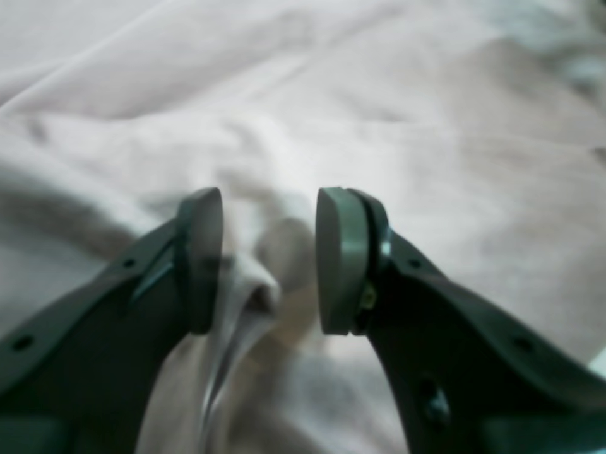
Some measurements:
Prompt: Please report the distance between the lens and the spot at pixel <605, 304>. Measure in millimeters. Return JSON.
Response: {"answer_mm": 138}

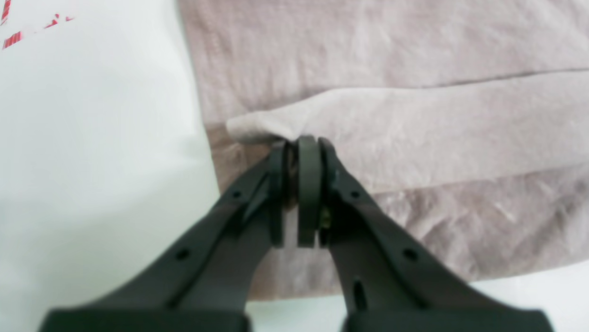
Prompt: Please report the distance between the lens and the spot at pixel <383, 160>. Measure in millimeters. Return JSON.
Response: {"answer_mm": 123}

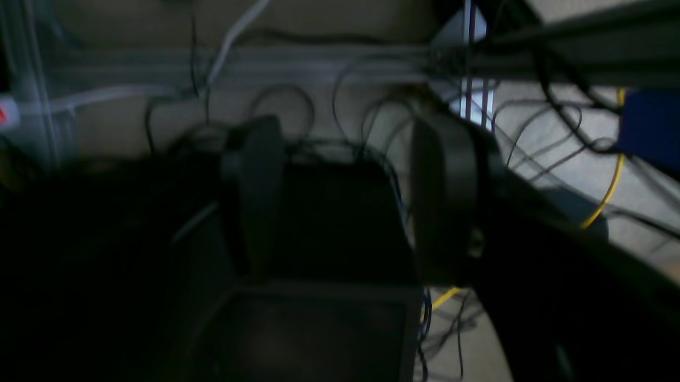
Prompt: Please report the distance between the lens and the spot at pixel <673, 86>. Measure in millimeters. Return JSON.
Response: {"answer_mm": 223}

